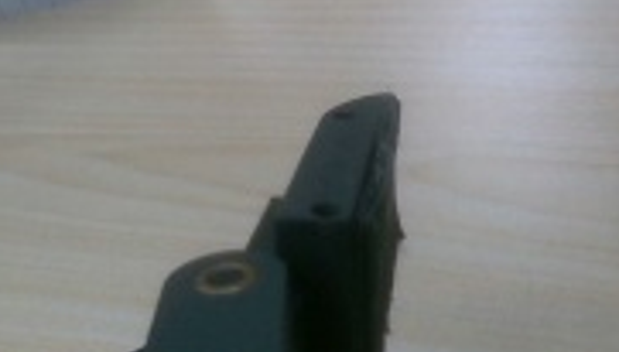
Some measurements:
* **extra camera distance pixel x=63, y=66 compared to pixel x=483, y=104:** 0.069 metres
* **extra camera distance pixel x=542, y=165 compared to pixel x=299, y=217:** 0.112 metres
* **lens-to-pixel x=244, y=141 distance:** 0.224 metres
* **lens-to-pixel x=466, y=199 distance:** 0.185 metres
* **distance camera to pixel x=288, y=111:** 0.230 metres
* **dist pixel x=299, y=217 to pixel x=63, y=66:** 0.227 metres
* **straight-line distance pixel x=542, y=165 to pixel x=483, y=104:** 0.032 metres
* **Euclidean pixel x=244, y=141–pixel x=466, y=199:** 0.071 metres
